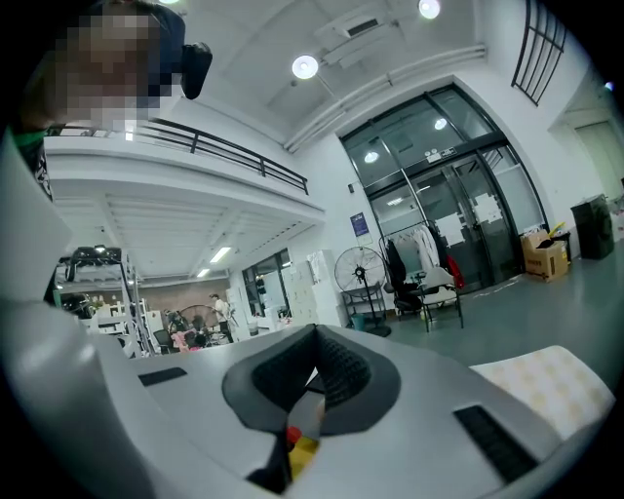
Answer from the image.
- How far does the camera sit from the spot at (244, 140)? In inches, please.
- 106 in.
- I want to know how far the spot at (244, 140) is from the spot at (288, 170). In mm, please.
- 1249 mm.
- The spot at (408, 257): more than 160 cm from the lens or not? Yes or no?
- Yes.
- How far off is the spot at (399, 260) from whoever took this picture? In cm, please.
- 261 cm.
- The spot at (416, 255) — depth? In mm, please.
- 2660 mm.
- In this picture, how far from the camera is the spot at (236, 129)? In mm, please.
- 2586 mm.
